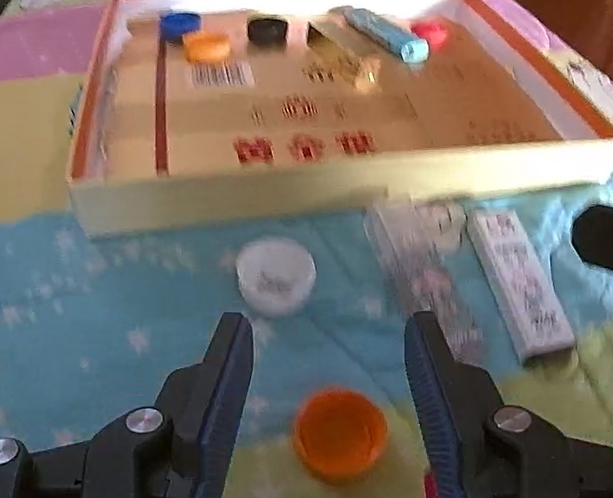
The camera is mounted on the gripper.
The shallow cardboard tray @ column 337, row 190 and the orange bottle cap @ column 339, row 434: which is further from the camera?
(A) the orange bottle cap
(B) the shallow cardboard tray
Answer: B
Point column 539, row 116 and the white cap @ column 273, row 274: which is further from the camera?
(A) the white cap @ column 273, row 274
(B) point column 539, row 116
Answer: B
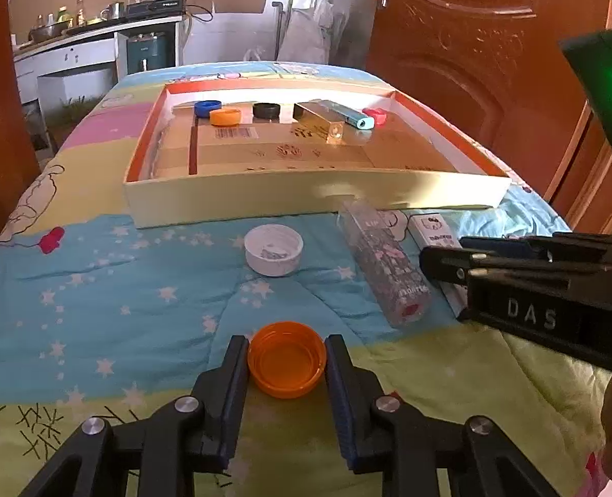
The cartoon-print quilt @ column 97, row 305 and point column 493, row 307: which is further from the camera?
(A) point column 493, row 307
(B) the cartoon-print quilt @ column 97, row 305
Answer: B
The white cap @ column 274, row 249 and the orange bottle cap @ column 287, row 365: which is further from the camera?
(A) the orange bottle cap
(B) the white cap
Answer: B
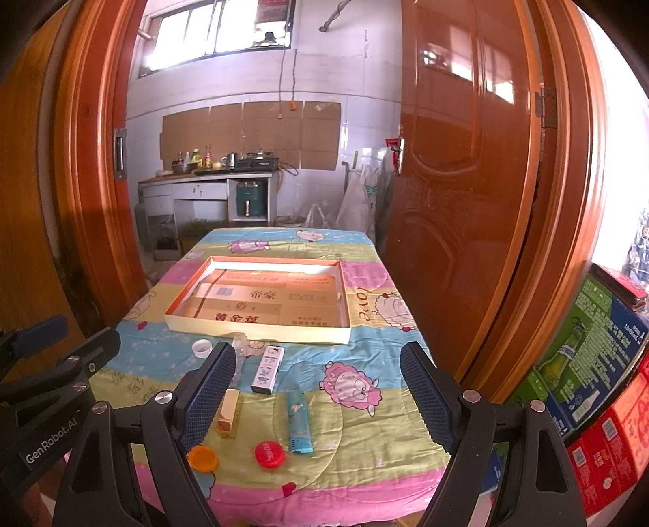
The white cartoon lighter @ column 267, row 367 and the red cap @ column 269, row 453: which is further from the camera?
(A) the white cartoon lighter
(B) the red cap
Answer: A
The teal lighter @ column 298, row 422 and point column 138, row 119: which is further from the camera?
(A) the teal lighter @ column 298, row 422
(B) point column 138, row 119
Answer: B
